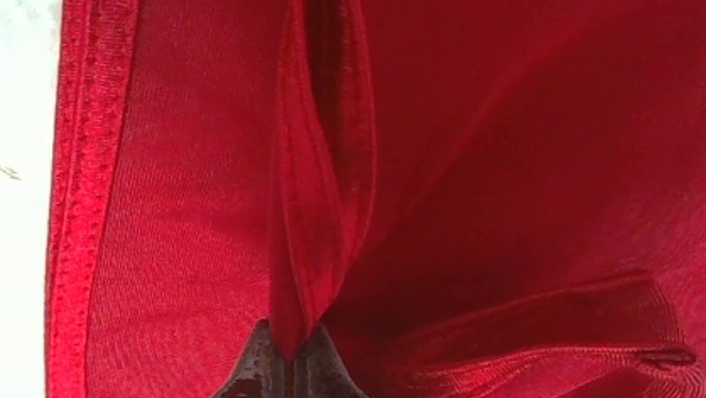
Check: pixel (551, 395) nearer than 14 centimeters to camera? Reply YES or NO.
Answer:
NO
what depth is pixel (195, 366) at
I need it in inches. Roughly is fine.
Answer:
7 inches
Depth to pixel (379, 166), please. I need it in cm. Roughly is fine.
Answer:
14 centimeters
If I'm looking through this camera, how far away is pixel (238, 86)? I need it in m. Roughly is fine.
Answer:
0.12 meters
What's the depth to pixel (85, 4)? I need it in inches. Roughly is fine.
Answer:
4 inches
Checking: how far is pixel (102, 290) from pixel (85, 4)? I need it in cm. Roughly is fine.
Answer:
7 centimeters
